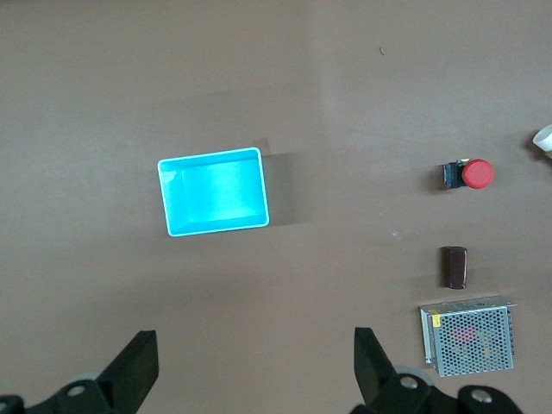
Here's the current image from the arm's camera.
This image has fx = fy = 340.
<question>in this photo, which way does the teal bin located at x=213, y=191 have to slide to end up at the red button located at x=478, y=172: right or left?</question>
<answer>right</answer>
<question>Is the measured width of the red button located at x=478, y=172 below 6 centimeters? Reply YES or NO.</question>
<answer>YES.</answer>
